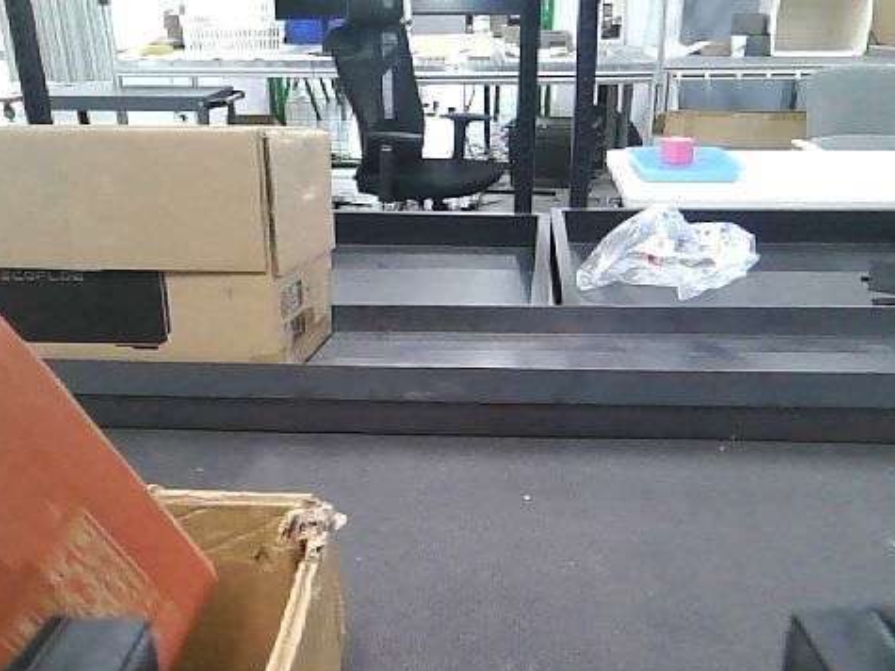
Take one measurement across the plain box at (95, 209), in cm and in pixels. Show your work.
Physical size ~ 12.4 cm
Endpoints: (95, 127), (95, 268)
Apparent size = 268 - 127 = 141 px
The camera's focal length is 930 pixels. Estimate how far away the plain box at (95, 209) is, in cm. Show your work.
Depth = focal length * physical size / apparent size = 930 * 12.4 / 141 = 81.8 cm
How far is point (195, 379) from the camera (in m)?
0.887
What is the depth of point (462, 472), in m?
0.836
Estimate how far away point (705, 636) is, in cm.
63.1
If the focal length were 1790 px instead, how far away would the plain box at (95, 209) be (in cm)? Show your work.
Depth = focal length * physical size / apparent size = 1790 * 12.4 / 141 = 157.4 cm
